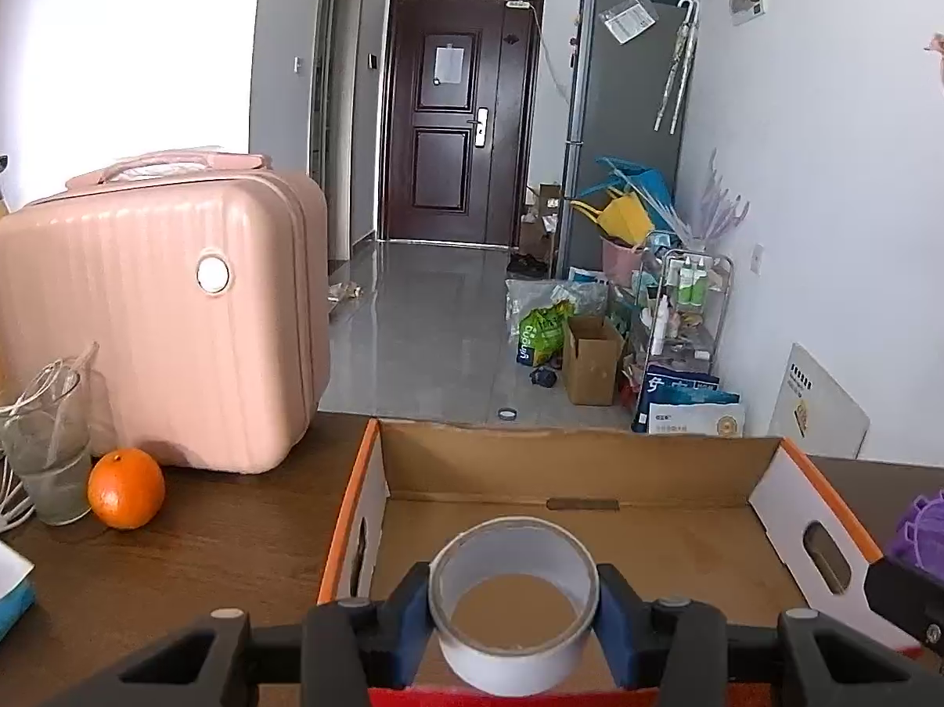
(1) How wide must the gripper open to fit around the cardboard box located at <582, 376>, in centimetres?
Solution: To fit around the cardboard box located at <582, 376>, the fingers should spread 21.9 centimetres.
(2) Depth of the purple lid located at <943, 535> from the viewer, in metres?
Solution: Looking through the camera, the purple lid located at <943, 535> is about 0.160 metres away.
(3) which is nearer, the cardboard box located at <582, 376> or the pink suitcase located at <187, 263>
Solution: Comparing the cardboard box located at <582, 376> and the pink suitcase located at <187, 263>, the smaller distance from the camera belongs to the pink suitcase.
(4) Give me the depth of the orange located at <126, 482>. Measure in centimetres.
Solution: Relative to the camera, the orange located at <126, 482> sits at a depth of 36.0 centimetres.
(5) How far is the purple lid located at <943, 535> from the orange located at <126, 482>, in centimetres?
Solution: As the crow flies, the purple lid located at <943, 535> to the orange located at <126, 482> is 47.7 centimetres.
